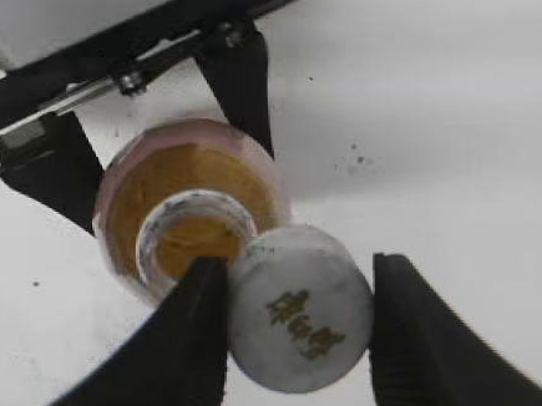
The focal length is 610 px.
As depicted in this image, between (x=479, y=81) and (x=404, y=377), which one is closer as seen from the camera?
(x=404, y=377)

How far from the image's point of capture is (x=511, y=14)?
0.37 metres

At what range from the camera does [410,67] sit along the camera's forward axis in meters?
0.36

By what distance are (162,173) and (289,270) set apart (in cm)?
7.8

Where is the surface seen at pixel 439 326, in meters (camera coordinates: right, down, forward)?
(0.025, 0.018, 0.089)

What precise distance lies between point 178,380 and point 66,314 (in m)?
0.30

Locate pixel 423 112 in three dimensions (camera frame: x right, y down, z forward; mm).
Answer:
(94, -56, 371)

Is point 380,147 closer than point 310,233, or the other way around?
point 310,233

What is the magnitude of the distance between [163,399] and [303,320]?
1.45 inches

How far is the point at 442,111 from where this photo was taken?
37.3 centimetres

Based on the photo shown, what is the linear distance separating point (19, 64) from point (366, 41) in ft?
0.85

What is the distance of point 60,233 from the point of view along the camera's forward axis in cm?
34.9

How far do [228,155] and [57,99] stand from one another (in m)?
0.07

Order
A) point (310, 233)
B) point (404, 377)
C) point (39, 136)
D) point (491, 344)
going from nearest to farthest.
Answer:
point (404, 377), point (310, 233), point (39, 136), point (491, 344)

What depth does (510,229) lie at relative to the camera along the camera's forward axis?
395mm

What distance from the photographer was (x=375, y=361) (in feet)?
0.37

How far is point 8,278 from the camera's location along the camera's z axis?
1.144 ft

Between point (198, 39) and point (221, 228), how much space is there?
0.08 m

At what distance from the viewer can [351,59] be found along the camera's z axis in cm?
35.7

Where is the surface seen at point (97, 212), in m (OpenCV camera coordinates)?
(-0.050, 0.003, 0.180)

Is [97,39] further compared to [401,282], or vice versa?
[97,39]

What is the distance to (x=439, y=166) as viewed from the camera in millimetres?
379

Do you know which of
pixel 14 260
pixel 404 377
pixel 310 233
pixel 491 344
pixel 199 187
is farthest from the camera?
pixel 491 344
